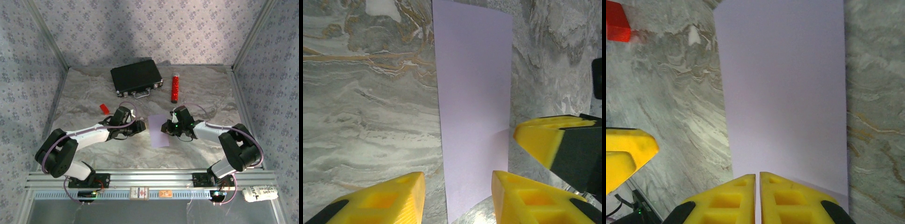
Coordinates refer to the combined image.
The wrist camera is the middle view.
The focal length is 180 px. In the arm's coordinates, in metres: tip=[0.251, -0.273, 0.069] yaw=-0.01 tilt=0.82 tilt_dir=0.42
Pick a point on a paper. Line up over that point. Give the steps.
Paper: pixel (473, 97)
Going straight down, the gripper lands at: (404, 153)
Gap right in the image ~ 0.074 m
Gap up in the image ~ 0.038 m
Image right, in the arm's axes = (cos(yaw), sin(yaw)) = (cos(-0.01), sin(-0.01)) = (1.000, -0.010)
Image up, in the arm's axes = (-sin(yaw), cos(yaw)) = (0.010, 1.000)
Move = gap right * image right + gap up * image up = 0.074 * (1.000, -0.010) + 0.038 * (0.010, 1.000) = (0.074, 0.037) m
New position = tip + move = (0.251, -0.273) + (0.074, 0.037) = (0.325, -0.236) m
Distance to move = sqrt(0.074**2 + 0.037**2) = 0.083 m
Lined up before the move (within 0.02 m)? 0.083 >= 0.02, so no
